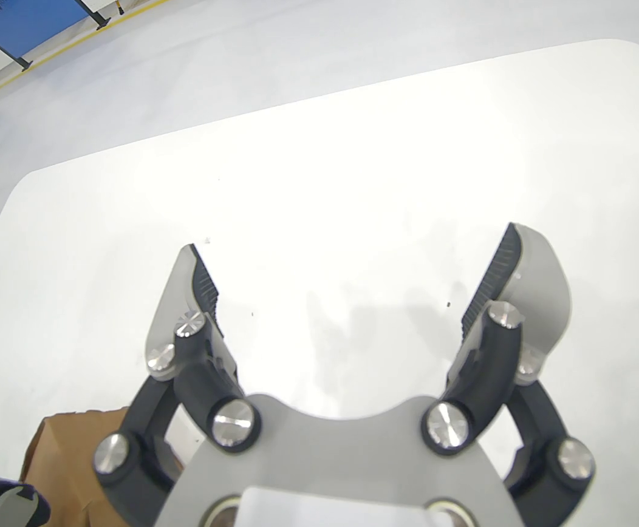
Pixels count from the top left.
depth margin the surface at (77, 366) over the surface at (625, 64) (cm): 11.7
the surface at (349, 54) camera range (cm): 132.9
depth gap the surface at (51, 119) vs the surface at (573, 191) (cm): 210.8
